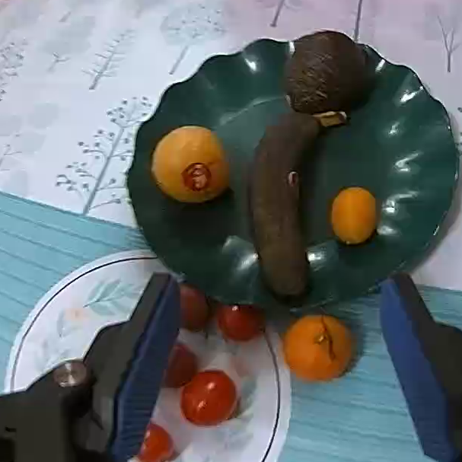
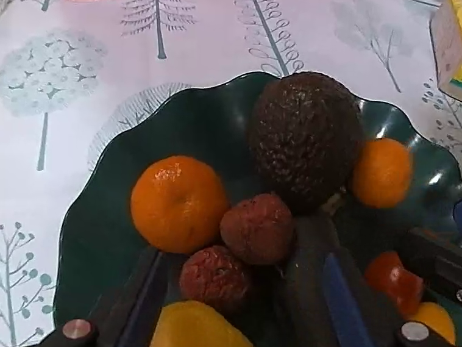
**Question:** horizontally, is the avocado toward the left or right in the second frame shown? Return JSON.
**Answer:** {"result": "right"}

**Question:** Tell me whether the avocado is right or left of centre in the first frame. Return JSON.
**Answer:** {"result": "right"}

